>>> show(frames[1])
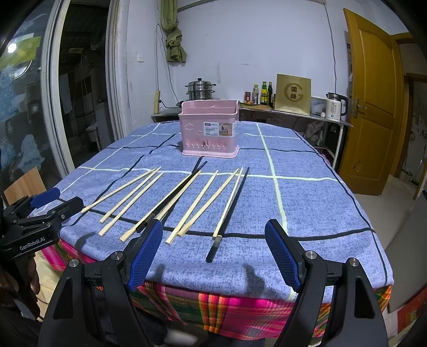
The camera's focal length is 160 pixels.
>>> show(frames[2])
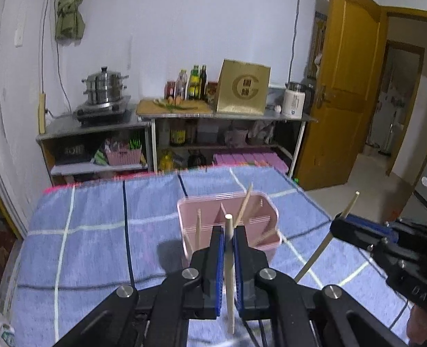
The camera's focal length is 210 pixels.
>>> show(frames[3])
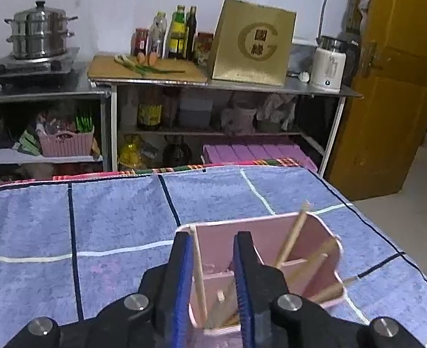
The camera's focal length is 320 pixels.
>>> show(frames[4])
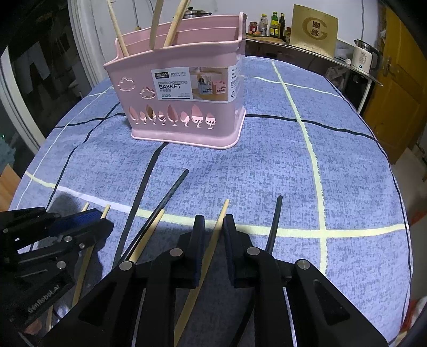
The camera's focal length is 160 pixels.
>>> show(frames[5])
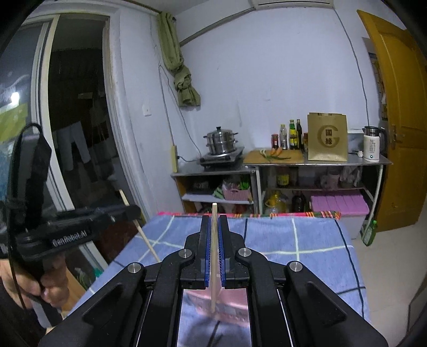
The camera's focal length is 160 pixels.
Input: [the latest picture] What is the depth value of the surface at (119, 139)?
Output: Approx. 1.108 meters
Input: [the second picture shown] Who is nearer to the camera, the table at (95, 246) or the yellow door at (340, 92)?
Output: The table
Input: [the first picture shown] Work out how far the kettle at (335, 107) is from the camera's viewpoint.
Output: Approx. 0.955 meters
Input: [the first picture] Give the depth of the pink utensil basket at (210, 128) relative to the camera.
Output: Approx. 0.384 meters
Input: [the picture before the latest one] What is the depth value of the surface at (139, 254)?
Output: Approx. 0.114 meters
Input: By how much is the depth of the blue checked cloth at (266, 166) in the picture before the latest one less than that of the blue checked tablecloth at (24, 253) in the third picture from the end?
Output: 0.220 meters
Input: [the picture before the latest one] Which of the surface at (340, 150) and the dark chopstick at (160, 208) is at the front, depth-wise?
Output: The dark chopstick at (160, 208)
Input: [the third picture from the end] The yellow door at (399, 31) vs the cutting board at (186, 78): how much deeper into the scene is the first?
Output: Approx. 0.196 meters
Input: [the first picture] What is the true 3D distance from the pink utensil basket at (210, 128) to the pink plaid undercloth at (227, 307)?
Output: Approx. 0.359 meters
